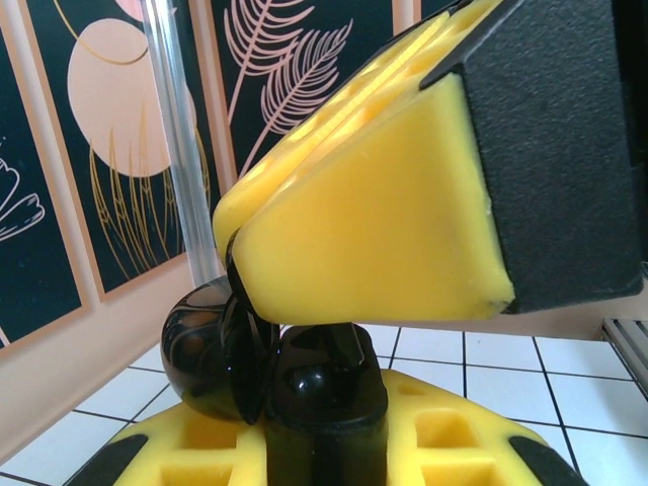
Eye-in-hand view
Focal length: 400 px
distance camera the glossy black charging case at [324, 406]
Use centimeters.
6.1 cm
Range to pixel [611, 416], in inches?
17.3 in
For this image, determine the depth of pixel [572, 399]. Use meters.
0.471 m
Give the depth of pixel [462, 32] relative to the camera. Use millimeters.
66 mm
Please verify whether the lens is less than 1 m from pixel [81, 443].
yes
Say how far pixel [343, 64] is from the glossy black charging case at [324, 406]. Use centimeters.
66.5 cm
